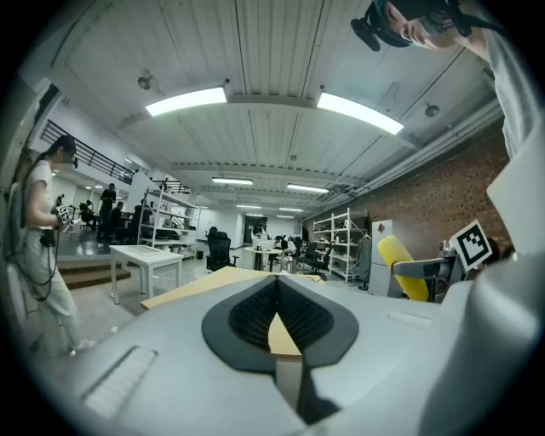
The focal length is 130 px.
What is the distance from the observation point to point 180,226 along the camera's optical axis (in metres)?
3.354

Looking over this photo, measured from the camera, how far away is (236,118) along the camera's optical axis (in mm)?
1694

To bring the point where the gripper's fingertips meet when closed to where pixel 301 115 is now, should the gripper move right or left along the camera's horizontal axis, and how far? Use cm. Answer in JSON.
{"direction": "right", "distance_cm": 39.4}

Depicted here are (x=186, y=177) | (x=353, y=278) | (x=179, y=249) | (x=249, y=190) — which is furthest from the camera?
(x=249, y=190)

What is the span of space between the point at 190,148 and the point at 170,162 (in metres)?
1.135

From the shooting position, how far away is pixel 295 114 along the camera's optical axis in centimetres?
157.1

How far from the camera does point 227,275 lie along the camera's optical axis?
1.031 meters

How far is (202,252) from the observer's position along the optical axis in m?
4.101

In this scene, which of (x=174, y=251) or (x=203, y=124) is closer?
(x=203, y=124)

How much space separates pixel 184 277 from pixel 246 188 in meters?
3.469

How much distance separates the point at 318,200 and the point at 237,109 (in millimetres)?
4002

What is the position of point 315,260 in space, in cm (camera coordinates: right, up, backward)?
(116.7, -128.2, -334.3)

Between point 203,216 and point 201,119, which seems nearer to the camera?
point 201,119

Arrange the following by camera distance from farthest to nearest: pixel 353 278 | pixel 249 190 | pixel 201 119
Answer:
pixel 249 190, pixel 353 278, pixel 201 119

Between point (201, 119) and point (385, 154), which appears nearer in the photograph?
point (201, 119)

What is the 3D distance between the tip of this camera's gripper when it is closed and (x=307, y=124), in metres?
2.238

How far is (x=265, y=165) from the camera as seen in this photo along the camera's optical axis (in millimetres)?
3066

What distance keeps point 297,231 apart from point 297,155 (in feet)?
12.110

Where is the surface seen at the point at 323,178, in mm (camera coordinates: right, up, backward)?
(1276, 914, -3102)

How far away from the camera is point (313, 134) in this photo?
75.89 inches

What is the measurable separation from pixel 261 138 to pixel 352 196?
3308mm

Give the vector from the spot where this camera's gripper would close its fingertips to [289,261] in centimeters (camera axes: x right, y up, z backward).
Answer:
(13.5, -35.2, -95.0)

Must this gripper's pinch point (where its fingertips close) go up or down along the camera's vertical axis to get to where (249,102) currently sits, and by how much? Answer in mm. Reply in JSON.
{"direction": "up", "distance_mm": 1392}

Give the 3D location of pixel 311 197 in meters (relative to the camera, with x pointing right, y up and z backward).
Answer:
(1.444, 0.644, -4.750)

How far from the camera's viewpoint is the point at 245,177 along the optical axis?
3777 millimetres

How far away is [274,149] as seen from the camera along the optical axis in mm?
2430

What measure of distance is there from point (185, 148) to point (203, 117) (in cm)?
117.5
